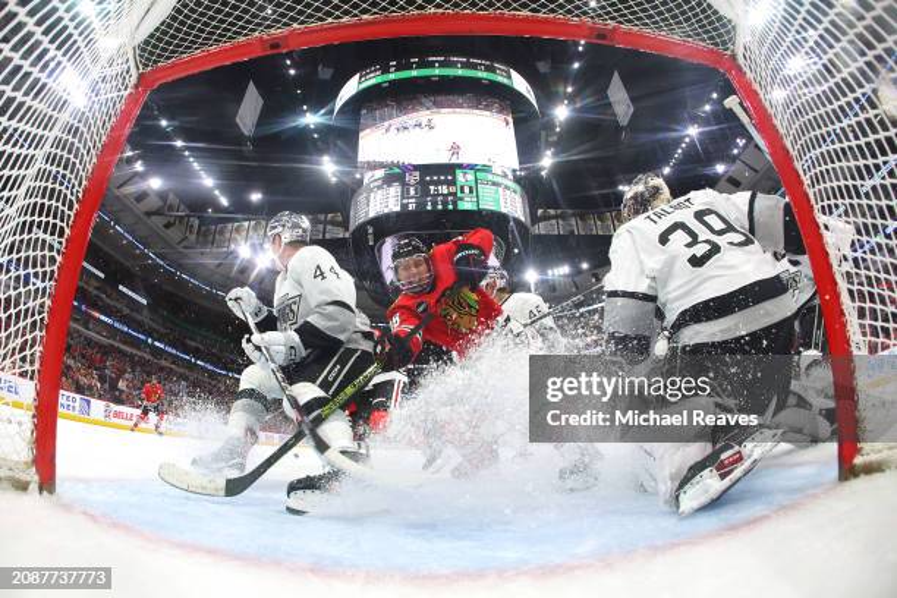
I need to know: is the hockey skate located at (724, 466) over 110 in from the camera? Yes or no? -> no
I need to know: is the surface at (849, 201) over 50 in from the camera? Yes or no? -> yes
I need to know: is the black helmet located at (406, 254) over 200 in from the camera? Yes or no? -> no
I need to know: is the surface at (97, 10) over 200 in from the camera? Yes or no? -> no
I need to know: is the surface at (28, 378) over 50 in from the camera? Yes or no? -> yes
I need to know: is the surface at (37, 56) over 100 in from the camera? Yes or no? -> no
